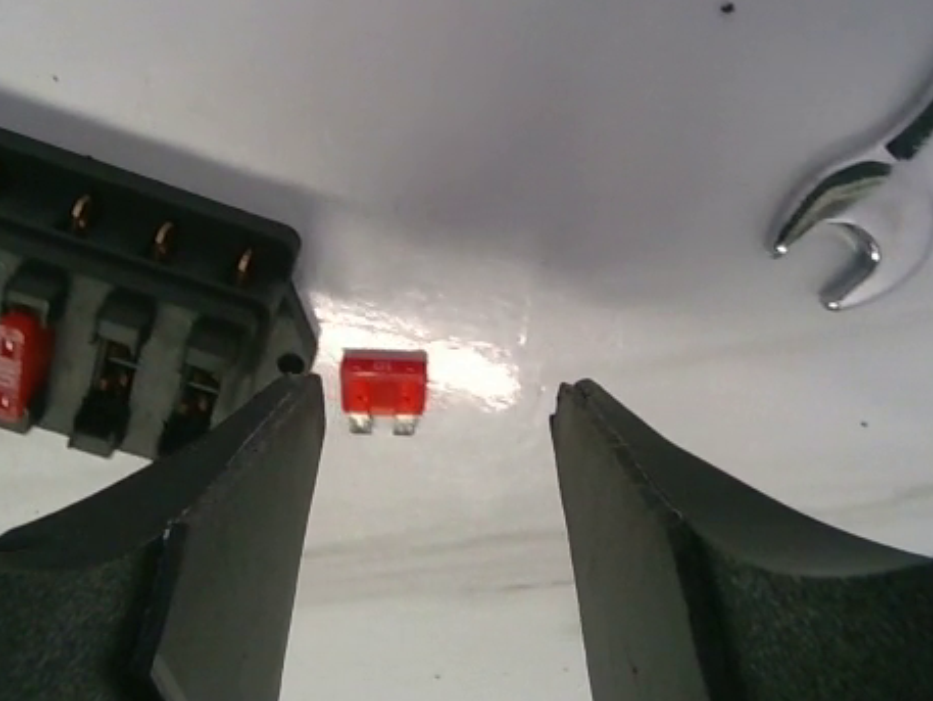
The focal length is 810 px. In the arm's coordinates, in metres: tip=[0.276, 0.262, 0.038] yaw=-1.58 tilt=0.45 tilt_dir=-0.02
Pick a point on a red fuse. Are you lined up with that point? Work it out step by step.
Red fuse: pixel (386, 383)
Where the gripper would land: (427, 329)
Error right in the picture ≈ -0.009 m
Error up in the picture ≈ -0.012 m
Picture right, in the arm's axes = (cos(yaw), sin(yaw)) = (cos(-1.58), sin(-1.58)) = (-0.009, -1.000)
Picture up, in the arm's axes = (-sin(yaw), cos(yaw)) = (1.000, -0.009)
Move = error right * picture right + error up * picture up = -0.009 * (-0.009, -1.000) + (-0.012) * (1.000, -0.009) = (-0.012, 0.009) m
Goal = tip + move = (0.276, 0.262) + (-0.012, 0.009) = (0.264, 0.271) m
Distance to move = sqrt((-0.012)^2 + 0.009^2) = 0.015 m
Lined up (within 0.02 m)? 0.015 < 0.02, so yes
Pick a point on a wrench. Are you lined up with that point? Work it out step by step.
Wrench: pixel (880, 195)
Where the gripper would land: (427, 329)
Error right in the picture ≈ 0.090 m
Error up in the picture ≈ 0.030 m
Picture right, in the arm's axes = (cos(yaw), sin(yaw)) = (cos(-1.58), sin(-1.58)) = (-0.009, -1.000)
Picture up, in the arm's axes = (-sin(yaw), cos(yaw)) = (1.000, -0.009)
Move = error right * picture right + error up * picture up = 0.090 * (-0.009, -1.000) + 0.030 * (1.000, -0.009) = (0.029, -0.090) m
Goal = tip + move = (0.276, 0.262) + (0.029, -0.090) = (0.305, 0.172) m
Distance to move = sqrt(0.029^2 + (-0.090)^2) = 0.095 m
Lined up (within 0.02 m)? 0.095 >= 0.02, so no
